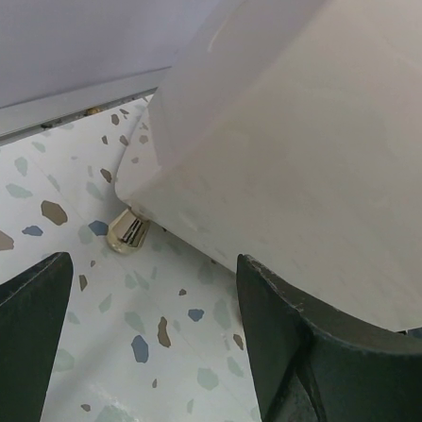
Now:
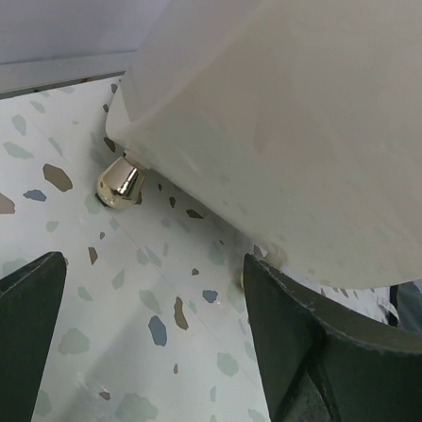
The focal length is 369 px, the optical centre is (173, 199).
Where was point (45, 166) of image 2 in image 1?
[43, 203]
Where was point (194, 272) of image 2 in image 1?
[181, 292]
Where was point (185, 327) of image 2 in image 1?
[168, 344]
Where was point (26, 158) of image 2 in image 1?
[26, 197]
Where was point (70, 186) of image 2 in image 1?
[65, 219]
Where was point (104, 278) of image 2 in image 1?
[92, 302]
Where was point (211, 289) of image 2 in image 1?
[197, 308]
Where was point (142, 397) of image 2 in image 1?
[120, 409]
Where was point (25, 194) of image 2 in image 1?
[23, 231]
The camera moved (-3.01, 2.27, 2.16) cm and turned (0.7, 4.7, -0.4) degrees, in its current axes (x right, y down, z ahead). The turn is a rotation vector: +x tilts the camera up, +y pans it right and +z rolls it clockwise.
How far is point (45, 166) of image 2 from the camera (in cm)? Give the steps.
Same point in image 1: (43, 203)
Lens distortion: small
Corrected for the turn = (43, 203) rotated by (-0.7, -4.7, 0.4) degrees = (8, 207)
Disparity in y = 207 - 166 = 41 px
Pixels from centre = 207 - 199 = 8 px
Depth = (focal length * move down - pixels from centre * move ahead) / disparity = (369 * 2.27 - 8 * 2.16) / 41 = (837.63 - 17.28) / 41 = 820.35 / 41 = 20.0 cm
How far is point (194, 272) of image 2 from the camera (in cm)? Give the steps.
Same point in image 1: (181, 292)
Lens distortion: small
Corrected for the turn = (181, 292) rotated by (-0.7, -4.7, 0.4) degrees = (150, 297)
Disparity in x = 150 - 194 = -44 px
Pixels from centre = 150 - 173 = -23 px
Depth = (focal length * move right - pixels from centre * move ahead) / disparity = (369 * (-3.01) - (-23) * 2.16) / (-44) = (-1110.69 - (-49.68)) / (-44) = -1061.01 / (-44) = 24.1 cm
